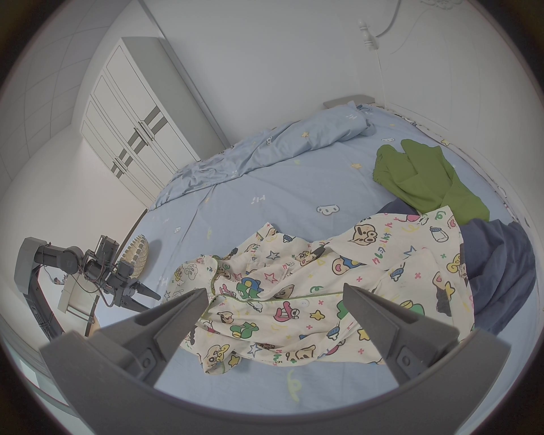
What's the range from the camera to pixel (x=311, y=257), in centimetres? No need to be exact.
roughly 22 cm
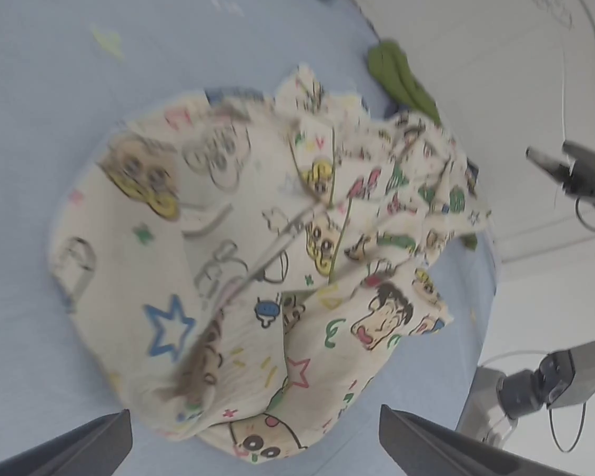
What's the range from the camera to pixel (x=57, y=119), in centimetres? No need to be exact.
roughly 12 cm
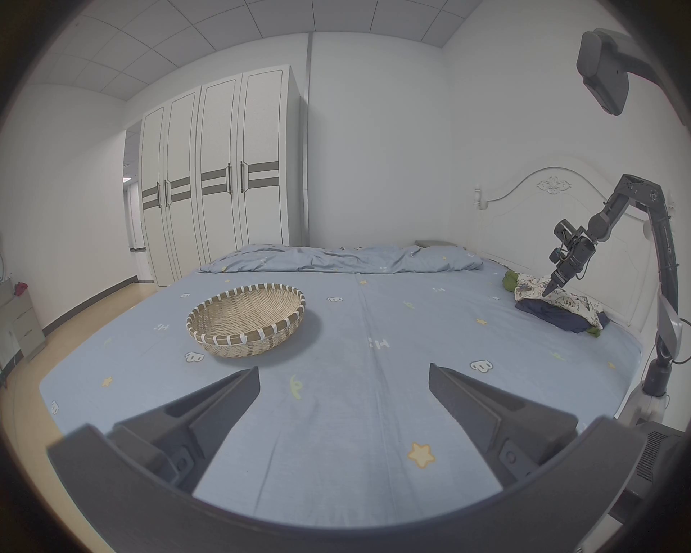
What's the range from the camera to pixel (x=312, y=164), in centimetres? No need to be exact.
roughly 164 cm
